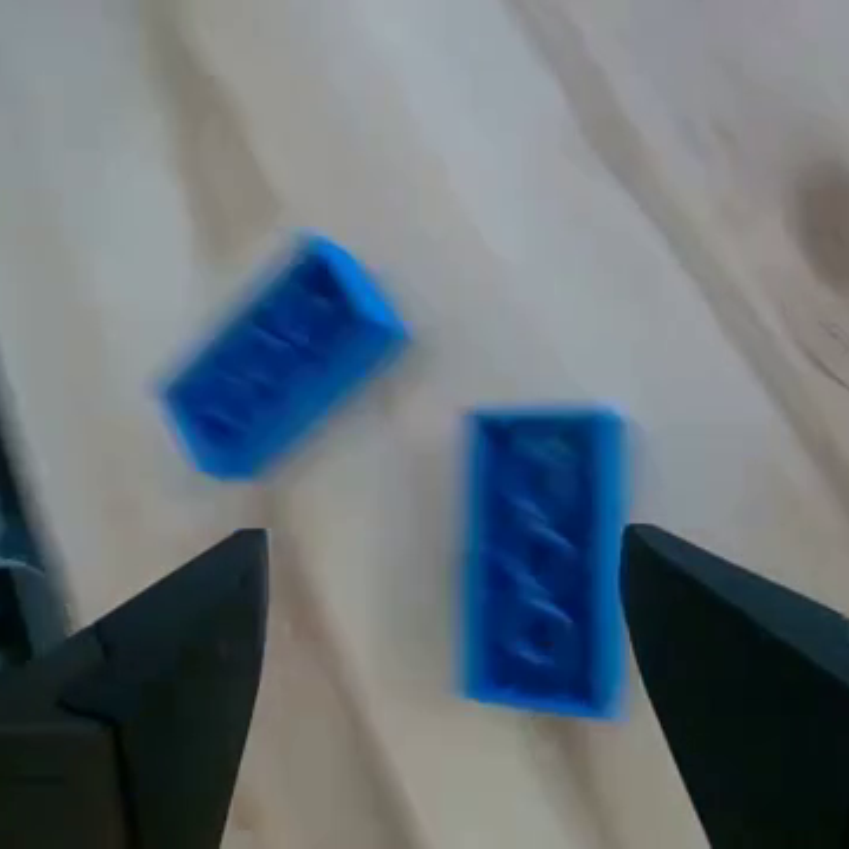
I need the width of the small blue studded plastic brick at 314,333. In cm, please. Just the number.
=> 3.5
Tell me the distance between the blue block at 545,451 and the small blue studded plastic brick at 314,333. In cm, please. Just the number.
=> 6.7
Check the length of the small blue studded plastic brick at 314,333. In cm, please. Just the number.
=> 6.7
Need to know the nearer one: the small blue studded plastic brick at 314,333 or the blue block at 545,451.
=> blue block
